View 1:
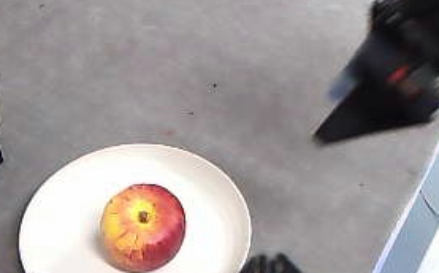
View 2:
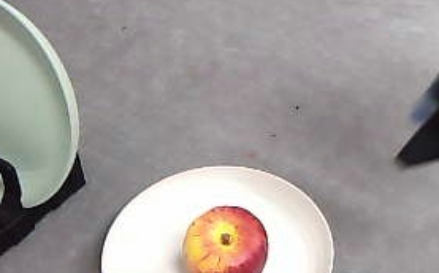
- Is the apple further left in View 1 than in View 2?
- yes
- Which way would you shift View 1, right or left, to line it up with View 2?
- right
